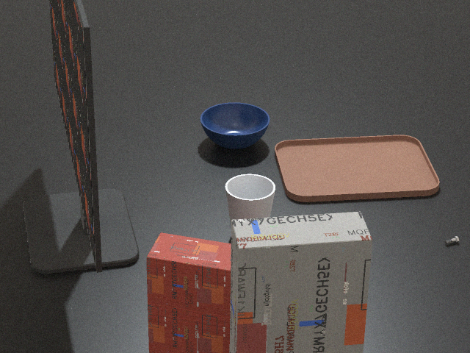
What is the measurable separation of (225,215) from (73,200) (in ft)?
0.845

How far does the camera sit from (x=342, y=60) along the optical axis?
2579mm

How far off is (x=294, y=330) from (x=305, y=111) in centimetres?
97.3

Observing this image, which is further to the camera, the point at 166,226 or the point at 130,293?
the point at 166,226

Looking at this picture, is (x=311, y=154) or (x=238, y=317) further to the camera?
(x=311, y=154)

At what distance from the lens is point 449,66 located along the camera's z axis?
256.2cm

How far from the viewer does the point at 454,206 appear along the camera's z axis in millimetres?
2095

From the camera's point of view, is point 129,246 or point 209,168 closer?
point 129,246

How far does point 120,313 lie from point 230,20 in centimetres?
108.6

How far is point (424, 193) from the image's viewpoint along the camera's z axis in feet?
6.951

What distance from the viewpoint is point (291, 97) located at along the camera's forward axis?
2432 millimetres

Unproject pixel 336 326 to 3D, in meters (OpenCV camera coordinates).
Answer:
(0.121, 0.178, 1.468)

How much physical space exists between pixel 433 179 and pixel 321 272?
2.591ft

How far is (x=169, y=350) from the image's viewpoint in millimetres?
1646

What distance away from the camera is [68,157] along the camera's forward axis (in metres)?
2.218

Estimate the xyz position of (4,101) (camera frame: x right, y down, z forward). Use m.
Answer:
(-0.449, -0.145, 2.400)

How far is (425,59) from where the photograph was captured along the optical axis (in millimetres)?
2588

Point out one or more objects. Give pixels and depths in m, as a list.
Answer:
- monitor [63, 212]: 2.044 m
- bowl [234, 124]: 2.307 m
